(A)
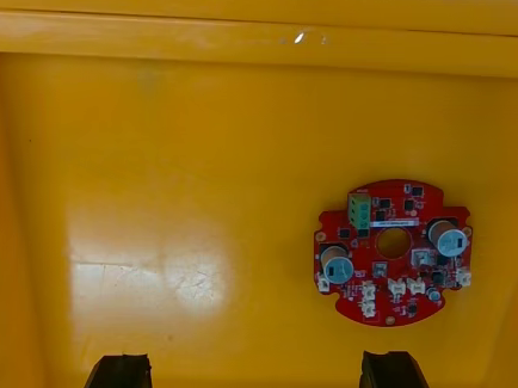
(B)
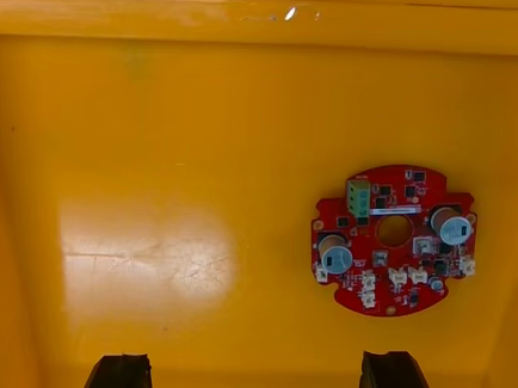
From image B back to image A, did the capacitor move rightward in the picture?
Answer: Yes.
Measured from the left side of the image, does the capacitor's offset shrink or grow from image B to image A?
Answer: Grow.
